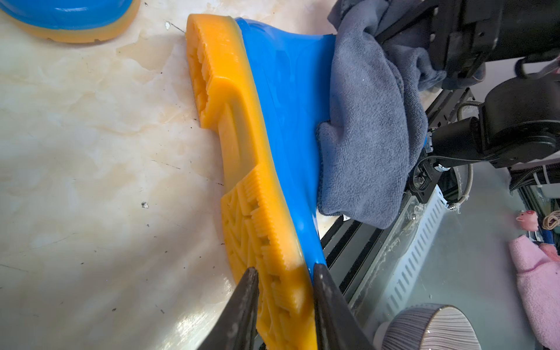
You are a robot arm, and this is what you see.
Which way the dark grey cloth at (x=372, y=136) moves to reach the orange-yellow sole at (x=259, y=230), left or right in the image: left.
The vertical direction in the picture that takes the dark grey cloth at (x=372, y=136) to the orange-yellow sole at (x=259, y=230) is down.
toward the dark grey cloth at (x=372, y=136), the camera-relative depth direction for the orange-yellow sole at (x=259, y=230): farther
